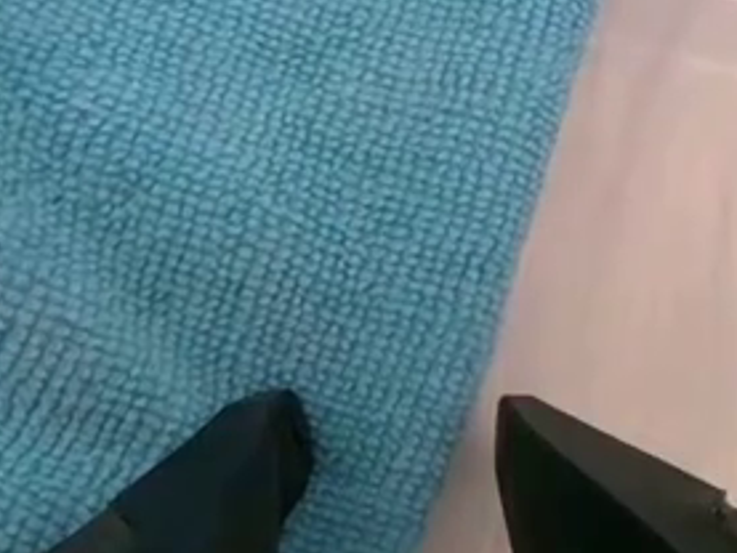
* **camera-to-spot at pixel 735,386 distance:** 0.127 metres
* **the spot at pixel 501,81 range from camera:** 0.129 metres
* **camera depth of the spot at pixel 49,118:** 0.119 metres
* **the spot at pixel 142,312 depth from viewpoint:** 0.119 metres
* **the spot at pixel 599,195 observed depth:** 0.127 metres
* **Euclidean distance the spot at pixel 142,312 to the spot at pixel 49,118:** 0.030 metres
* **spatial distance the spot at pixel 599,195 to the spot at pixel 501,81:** 0.022 metres
